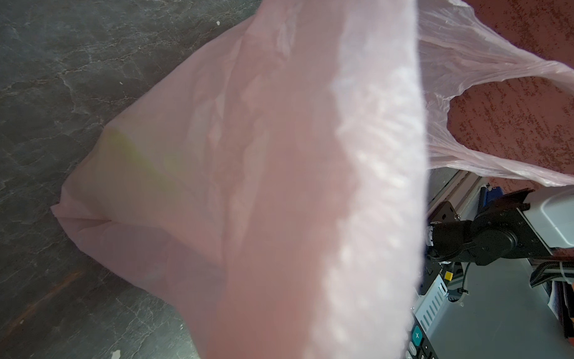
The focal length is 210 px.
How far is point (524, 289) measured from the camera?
50.0 centimetres

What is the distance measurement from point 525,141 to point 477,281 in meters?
0.317

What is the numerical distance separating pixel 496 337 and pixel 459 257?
0.801ft

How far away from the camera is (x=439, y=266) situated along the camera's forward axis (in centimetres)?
38.8

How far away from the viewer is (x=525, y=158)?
1.610 ft

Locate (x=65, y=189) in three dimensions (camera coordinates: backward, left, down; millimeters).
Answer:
(-195, 210, 9)

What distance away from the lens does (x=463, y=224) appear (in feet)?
1.049

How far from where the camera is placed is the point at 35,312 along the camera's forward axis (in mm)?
170

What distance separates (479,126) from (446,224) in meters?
0.347

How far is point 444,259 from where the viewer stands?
341 mm

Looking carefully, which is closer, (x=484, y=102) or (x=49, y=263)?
(x=49, y=263)

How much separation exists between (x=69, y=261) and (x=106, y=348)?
0.260 ft

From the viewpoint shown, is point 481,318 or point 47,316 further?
point 481,318

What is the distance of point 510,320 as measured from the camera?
445 millimetres

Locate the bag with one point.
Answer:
[278, 186]

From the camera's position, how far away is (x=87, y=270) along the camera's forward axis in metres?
0.190

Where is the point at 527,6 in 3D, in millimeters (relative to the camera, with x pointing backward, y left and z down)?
(-411, -466, -313)

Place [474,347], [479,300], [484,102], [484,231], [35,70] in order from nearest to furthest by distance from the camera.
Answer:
[35,70] < [484,231] < [474,347] < [479,300] < [484,102]
